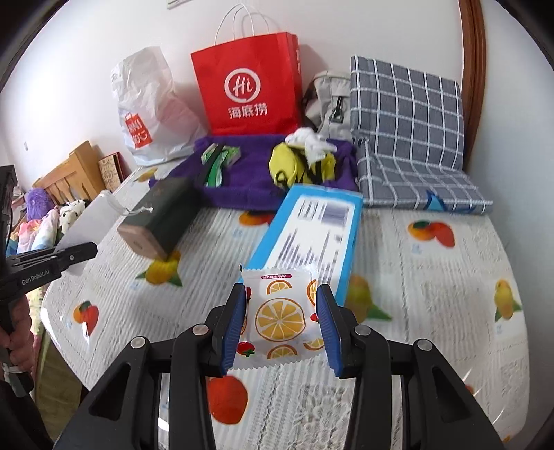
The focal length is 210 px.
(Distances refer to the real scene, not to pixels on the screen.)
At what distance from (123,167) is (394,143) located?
1013mm

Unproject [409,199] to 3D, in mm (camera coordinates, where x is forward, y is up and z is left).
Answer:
(275, 53, -191)

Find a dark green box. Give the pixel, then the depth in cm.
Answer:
(159, 215), 25.1 cm

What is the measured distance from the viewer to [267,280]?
0.415 feet

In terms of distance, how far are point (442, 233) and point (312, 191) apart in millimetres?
208

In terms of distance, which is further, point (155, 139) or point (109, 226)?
point (155, 139)

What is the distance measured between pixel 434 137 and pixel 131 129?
708 millimetres

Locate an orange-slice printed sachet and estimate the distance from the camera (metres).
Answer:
(280, 317), 0.112 metres

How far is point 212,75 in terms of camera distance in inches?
14.46

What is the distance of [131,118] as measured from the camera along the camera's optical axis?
1.208ft

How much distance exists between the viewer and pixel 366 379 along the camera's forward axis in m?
0.050

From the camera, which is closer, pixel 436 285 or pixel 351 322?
pixel 351 322

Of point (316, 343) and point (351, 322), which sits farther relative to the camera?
point (316, 343)

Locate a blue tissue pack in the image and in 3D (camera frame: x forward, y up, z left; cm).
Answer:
(312, 228), at (20.5, 0.6, -2.9)

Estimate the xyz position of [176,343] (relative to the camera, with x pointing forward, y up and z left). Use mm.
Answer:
(63, -39, 38)

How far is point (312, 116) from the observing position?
433 millimetres

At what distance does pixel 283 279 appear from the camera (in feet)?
0.418

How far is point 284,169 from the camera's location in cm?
27.3

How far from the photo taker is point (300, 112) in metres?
0.444

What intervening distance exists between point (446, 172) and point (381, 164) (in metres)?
0.164
